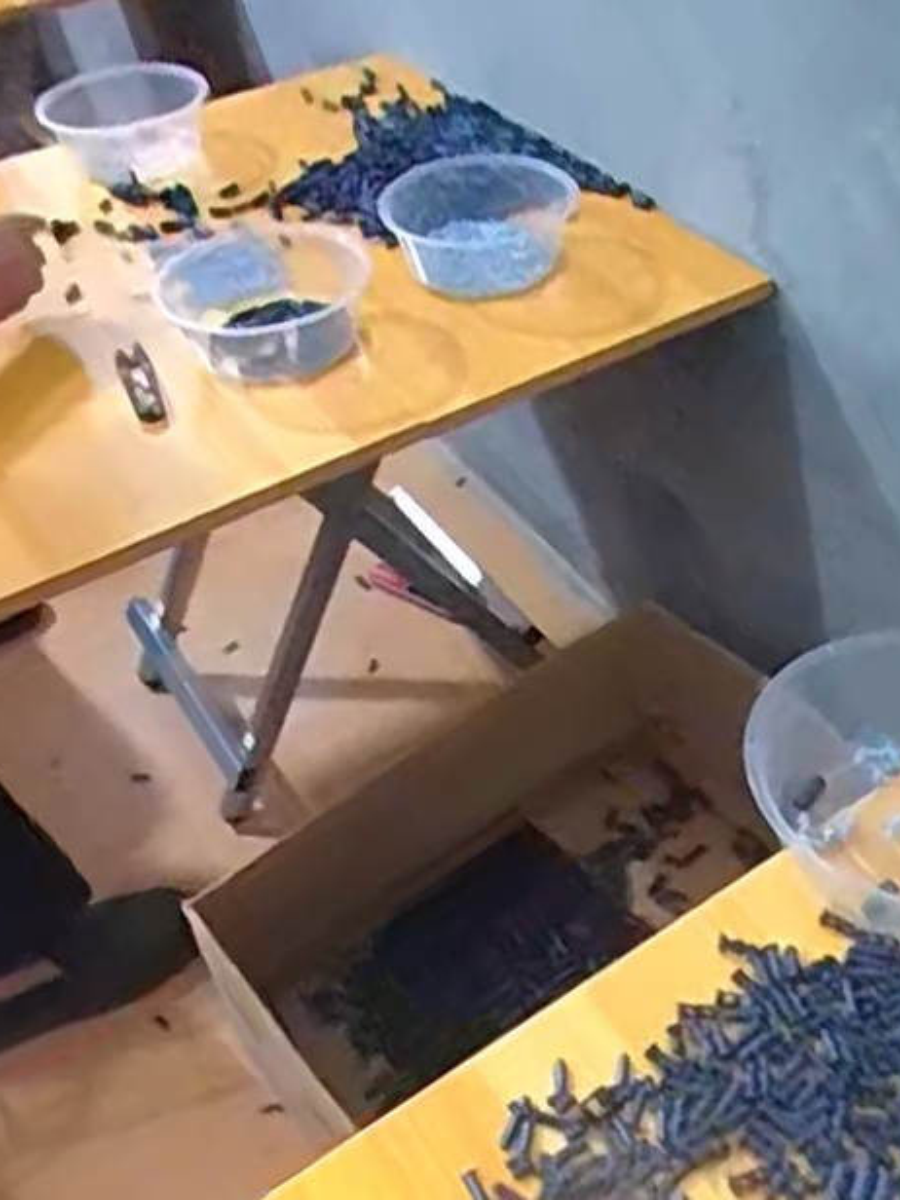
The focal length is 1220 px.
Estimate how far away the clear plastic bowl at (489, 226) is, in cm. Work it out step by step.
Endpoints: (376, 208), (577, 208)
Actual size ≈ 15.2 cm
Size in pixels = 577 - 376 = 201 px
Distance = focal length × actual size / size in pixels = 1220 × 15.2 / 201 = 92.3 cm
